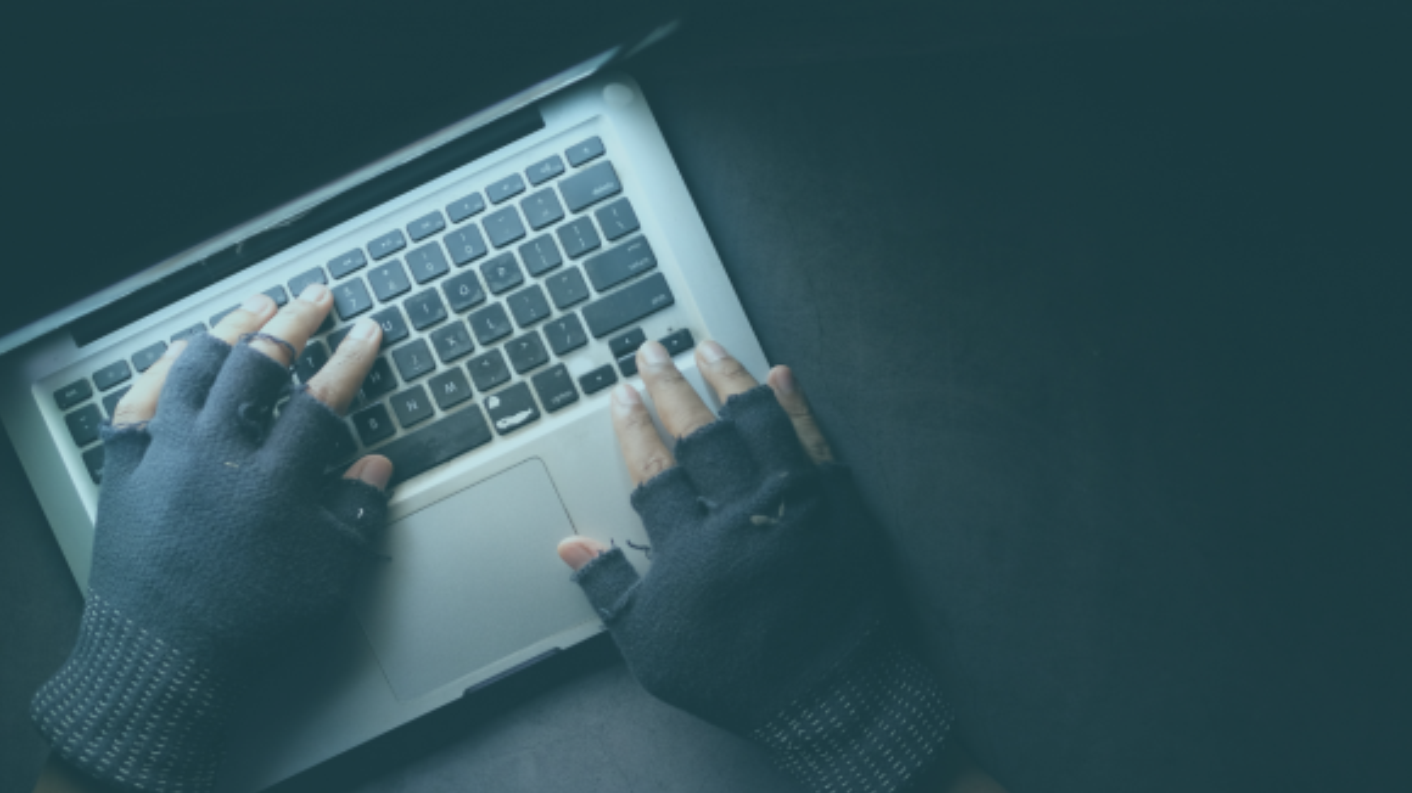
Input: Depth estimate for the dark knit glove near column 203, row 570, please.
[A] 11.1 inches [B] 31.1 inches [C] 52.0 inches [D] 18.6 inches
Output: D
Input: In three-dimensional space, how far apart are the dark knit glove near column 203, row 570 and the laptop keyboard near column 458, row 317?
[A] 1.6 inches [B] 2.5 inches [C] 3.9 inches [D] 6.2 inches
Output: D
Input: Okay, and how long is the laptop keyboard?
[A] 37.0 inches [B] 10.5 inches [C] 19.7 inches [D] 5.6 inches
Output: B
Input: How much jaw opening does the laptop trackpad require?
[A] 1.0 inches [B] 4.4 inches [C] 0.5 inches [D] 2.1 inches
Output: B
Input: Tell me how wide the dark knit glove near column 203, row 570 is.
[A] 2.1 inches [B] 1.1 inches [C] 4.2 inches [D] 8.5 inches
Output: C
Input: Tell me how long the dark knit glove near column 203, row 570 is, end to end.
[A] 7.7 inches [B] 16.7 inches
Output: A
